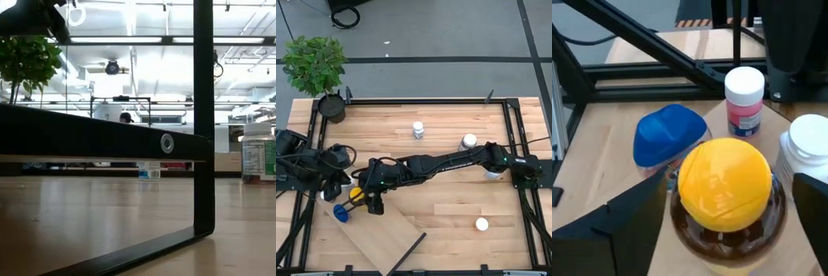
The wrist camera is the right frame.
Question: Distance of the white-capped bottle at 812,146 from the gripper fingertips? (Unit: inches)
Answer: I estimate 4.0 inches.

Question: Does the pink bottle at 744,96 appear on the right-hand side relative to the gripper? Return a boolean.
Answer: True

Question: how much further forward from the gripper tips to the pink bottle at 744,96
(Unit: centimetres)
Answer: 14.5 centimetres from the fingertips.

